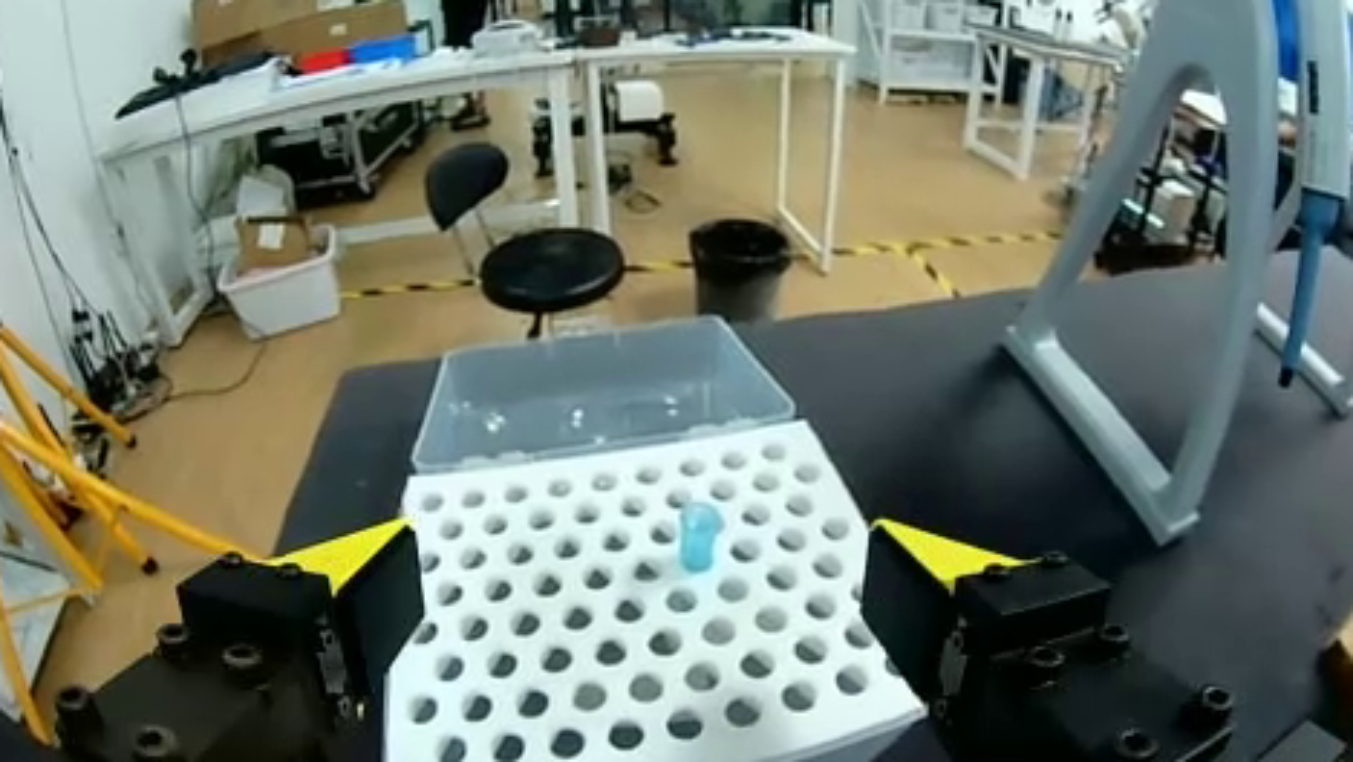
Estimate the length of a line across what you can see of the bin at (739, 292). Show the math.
Real span ≈ 21.6 cm
Opposite edges: (696, 271), (783, 271)
Apparent span = 783 - 696 = 87 px
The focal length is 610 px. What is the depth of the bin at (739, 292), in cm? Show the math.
Depth = focal length * real span / apparent span = 610 * 21.6 / 87 = 151.4 cm
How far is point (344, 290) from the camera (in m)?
1.987
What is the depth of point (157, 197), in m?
1.860
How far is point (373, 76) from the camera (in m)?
1.387
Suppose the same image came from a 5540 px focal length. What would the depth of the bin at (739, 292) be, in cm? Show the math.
Depth = focal length * real span / apparent span = 5540 * 21.6 / 87 = 1375.4 cm
